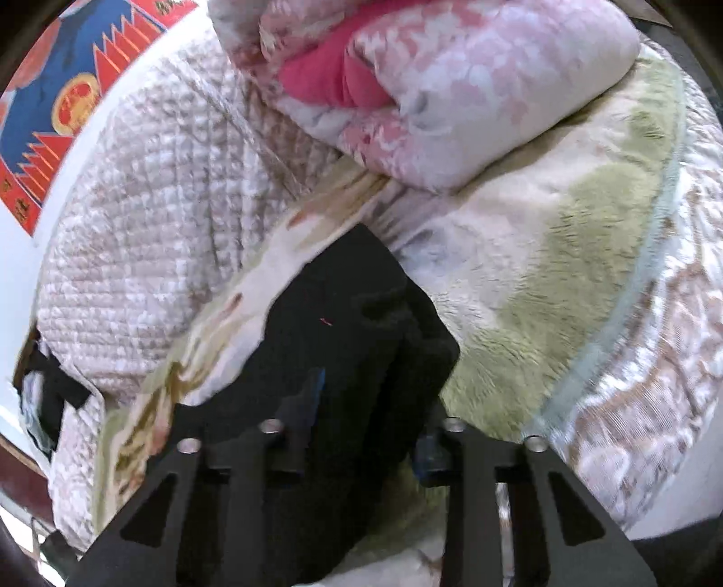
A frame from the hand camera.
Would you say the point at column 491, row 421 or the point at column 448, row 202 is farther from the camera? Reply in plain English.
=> Comparing the point at column 448, row 202 and the point at column 491, row 421, the more distant object is the point at column 448, row 202.
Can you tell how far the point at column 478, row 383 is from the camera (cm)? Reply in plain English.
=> The estimated depth of the point at column 478, row 383 from the camera is 11.7 centimetres.
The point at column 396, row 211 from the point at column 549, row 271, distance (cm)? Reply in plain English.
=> The straight-line distance between the point at column 396, row 211 and the point at column 549, row 271 is 15.9 centimetres.
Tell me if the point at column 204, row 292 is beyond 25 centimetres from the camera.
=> Yep.
